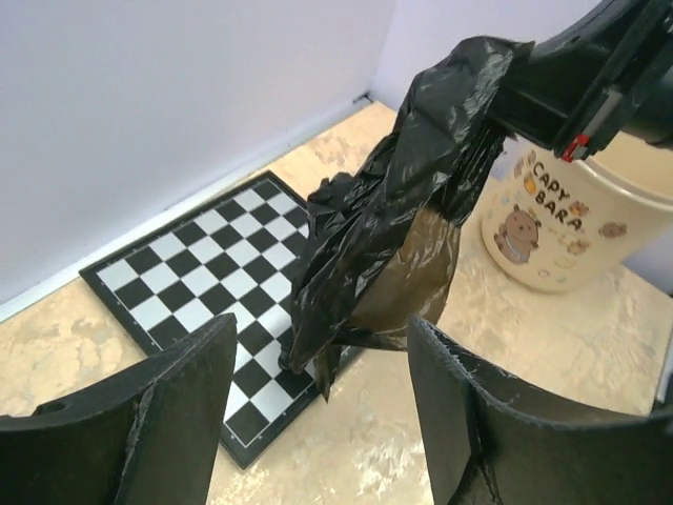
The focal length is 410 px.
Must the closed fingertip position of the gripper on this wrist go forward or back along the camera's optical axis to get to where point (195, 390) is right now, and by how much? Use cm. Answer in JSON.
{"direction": "back", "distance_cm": 4.5}

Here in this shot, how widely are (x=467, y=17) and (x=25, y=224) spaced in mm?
754

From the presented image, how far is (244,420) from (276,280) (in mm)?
185

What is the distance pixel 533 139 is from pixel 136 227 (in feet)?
1.757

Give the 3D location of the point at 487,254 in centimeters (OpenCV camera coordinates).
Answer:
(24.8, -0.3, 70.2)

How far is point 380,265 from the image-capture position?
255 mm

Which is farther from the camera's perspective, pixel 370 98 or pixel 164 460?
pixel 370 98

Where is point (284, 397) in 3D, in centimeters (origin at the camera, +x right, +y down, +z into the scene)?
(-6.8, 16.3, 47.3)

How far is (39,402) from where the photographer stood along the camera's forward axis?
435 mm

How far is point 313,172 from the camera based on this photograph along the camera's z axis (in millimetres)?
729

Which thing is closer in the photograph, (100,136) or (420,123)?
(420,123)

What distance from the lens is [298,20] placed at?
0.611m

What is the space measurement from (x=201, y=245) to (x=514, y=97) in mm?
437

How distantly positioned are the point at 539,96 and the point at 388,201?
0.132 m

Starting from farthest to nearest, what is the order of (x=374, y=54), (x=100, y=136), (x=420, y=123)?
1. (x=374, y=54)
2. (x=100, y=136)
3. (x=420, y=123)

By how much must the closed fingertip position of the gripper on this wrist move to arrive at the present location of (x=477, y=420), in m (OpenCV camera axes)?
(0.033, 0.006, -0.072)

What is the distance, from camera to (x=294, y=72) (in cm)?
68.2

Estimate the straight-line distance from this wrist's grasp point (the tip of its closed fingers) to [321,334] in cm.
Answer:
12.8

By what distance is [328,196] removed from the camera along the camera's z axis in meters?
0.302

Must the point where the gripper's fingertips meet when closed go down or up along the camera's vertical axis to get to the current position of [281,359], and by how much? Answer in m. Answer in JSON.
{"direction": "down", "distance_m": 0.099}

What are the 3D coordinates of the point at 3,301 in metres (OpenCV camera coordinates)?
(-0.408, 0.055, 0.487)

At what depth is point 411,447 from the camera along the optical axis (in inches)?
19.30

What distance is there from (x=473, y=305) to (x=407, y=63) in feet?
1.734

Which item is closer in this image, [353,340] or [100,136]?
[353,340]

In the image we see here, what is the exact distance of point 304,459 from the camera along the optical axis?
0.458 metres

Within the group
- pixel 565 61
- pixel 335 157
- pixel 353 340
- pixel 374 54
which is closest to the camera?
pixel 565 61

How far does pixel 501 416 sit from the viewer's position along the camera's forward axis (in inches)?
2.58
